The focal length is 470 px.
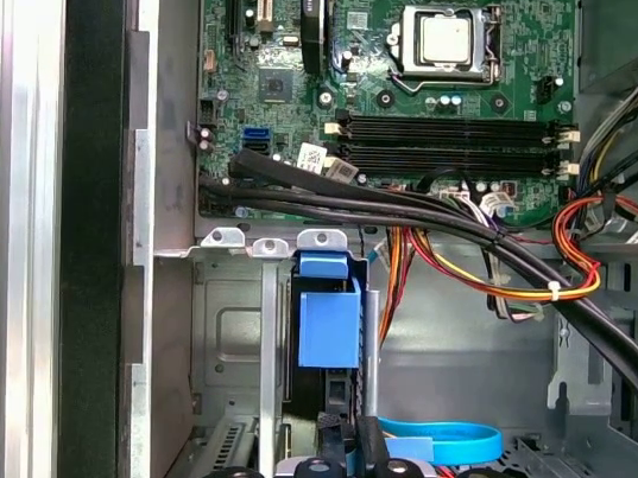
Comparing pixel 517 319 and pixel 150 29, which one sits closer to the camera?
pixel 150 29

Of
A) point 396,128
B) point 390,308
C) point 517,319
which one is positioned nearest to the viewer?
point 390,308

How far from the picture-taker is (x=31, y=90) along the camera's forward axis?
319 millimetres

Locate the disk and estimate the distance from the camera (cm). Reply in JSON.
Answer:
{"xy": [329, 320], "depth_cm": 15.9}

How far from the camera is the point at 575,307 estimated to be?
0.223m

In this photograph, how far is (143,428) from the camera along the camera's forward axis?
0.151 metres

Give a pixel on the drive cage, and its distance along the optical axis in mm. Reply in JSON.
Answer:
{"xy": [227, 351], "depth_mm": 314}

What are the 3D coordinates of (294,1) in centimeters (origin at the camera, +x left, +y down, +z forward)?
(1.6, -15.3, 30.4)

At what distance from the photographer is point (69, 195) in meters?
0.145

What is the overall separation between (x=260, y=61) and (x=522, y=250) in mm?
197

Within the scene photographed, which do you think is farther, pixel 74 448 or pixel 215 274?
pixel 215 274

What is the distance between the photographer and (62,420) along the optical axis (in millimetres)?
144

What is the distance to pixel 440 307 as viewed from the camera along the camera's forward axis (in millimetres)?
320

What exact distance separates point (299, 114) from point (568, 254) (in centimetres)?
18.1

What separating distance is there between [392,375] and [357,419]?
17.3cm

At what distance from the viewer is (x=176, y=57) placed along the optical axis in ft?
0.842

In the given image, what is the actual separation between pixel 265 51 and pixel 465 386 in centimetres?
26.0

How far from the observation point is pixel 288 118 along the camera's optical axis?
303 mm

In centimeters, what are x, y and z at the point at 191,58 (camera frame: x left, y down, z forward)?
(7.7, -11.0, 28.8)
